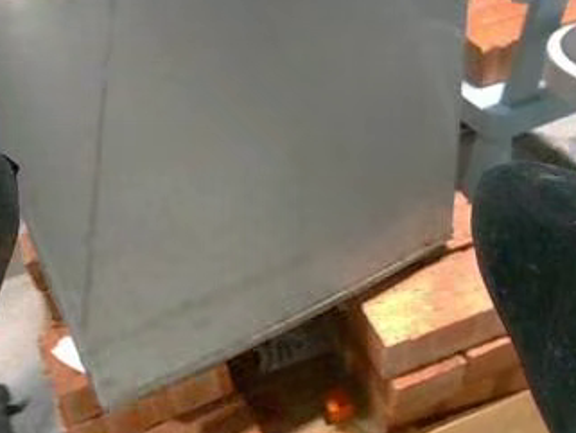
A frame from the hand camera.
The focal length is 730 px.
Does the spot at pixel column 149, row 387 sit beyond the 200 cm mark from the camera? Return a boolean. False
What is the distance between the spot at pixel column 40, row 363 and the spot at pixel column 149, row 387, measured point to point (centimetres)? 40.0
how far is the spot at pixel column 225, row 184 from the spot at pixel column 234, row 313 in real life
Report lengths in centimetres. 17.4
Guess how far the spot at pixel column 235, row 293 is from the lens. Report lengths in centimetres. 73.5
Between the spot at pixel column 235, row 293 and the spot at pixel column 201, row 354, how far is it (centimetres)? 8.3
